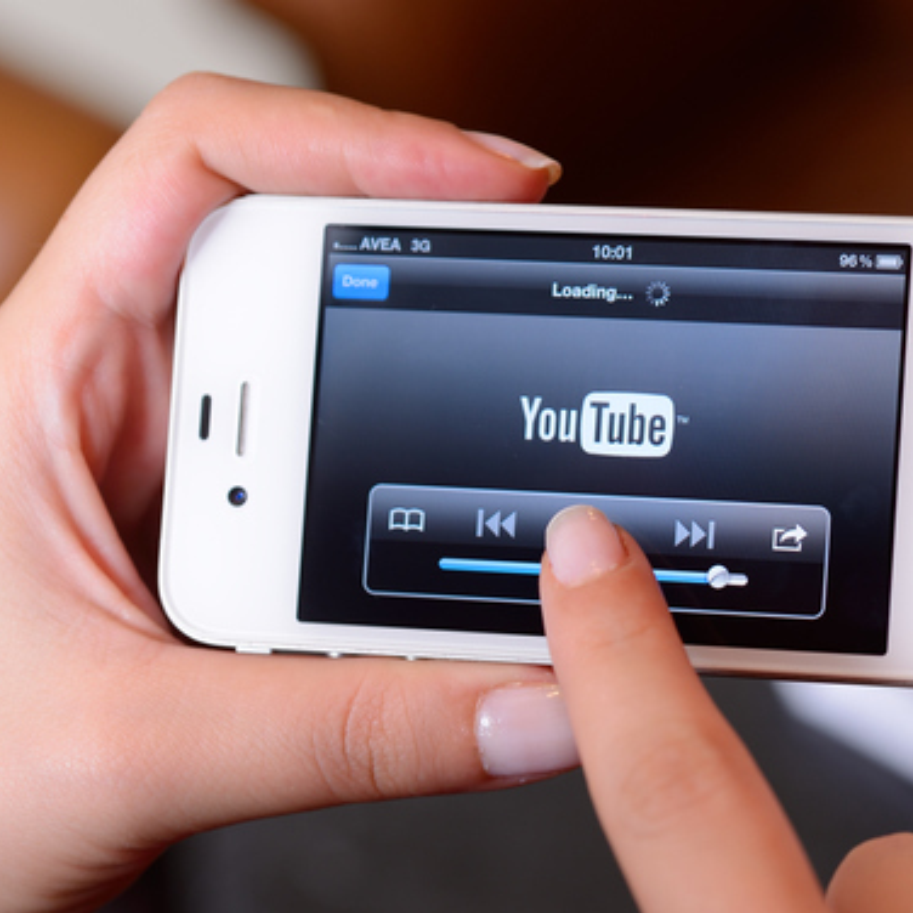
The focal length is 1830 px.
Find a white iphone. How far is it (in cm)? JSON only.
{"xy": [634, 409], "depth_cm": 23.6}
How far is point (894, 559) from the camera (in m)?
0.233
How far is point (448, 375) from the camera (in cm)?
23.9
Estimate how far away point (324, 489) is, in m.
0.241
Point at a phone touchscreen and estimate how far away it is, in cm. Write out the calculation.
Pixel: (605, 426)
Edge pixels: (314, 421), (897, 435)
Size in pixels = √((897 - 314)² + (435 - 421)²) = 583 px
True size ≈ 7.5 cm
Distance from the camera = focal length · true size / size in pixels = 1830 · 7.5 / 583 = 23.5 cm
